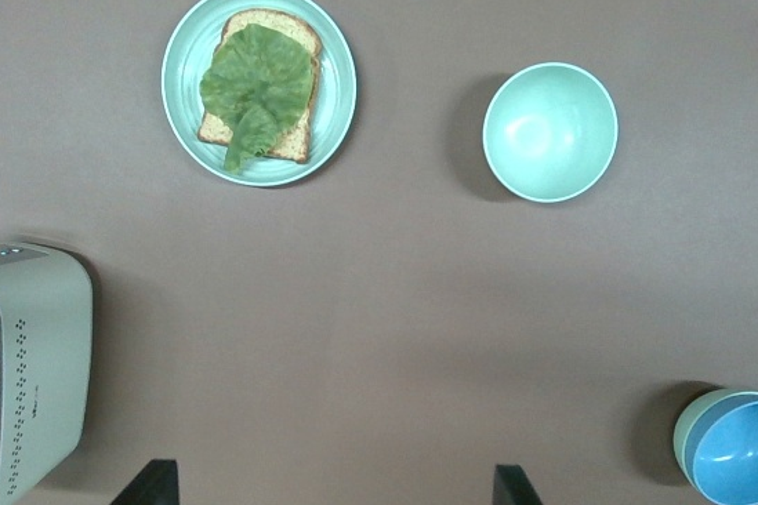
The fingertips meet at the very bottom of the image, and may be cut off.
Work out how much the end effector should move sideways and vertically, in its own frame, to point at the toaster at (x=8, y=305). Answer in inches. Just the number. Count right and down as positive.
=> [-11.6, -1.0]
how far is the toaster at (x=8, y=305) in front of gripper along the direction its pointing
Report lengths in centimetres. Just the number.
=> 28.5
